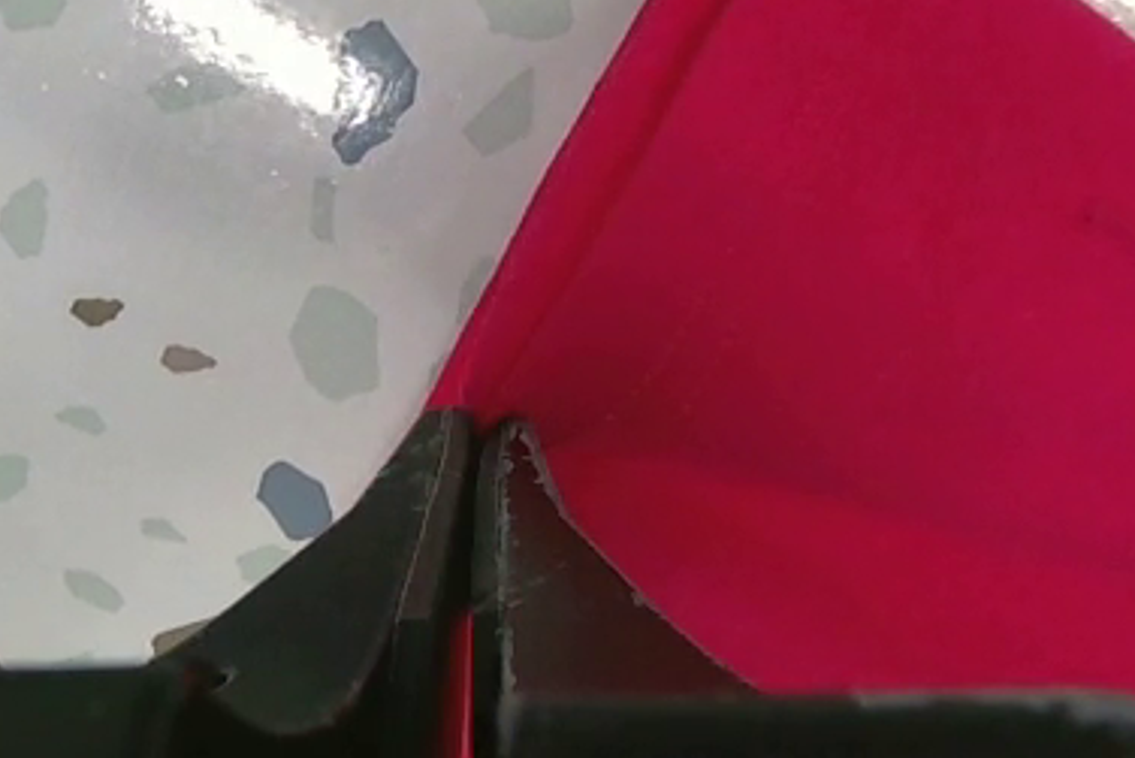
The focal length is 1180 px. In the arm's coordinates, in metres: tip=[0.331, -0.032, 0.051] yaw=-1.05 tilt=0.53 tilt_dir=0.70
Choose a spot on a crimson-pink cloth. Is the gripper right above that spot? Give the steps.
Crimson-pink cloth: pixel (928, 339)
Where the gripper would land: (509, 331)
Offset right in the image ≈ 0.063 m
Offset up in the image ≈ 0.002 m
Image right, in the arm's axes = (cos(yaw), sin(yaw)) = (cos(-1.05), sin(-1.05)) = (0.498, -0.867)
Image up, in the arm's axes = (-sin(yaw), cos(yaw)) = (0.867, 0.498)
Move = offset right · image right + offset up · image up = 0.063 · (0.498, -0.867) + 0.002 · (0.867, 0.498) = (0.033, -0.054) m
New position = tip + move = (0.331, -0.032) + (0.033, -0.054) = (0.364, -0.086) m
Distance to move = √(0.033² + (-0.054)²) = 0.063 m
Lined up (within 0.02 m)? 0.063 ≥ 0.02, so no
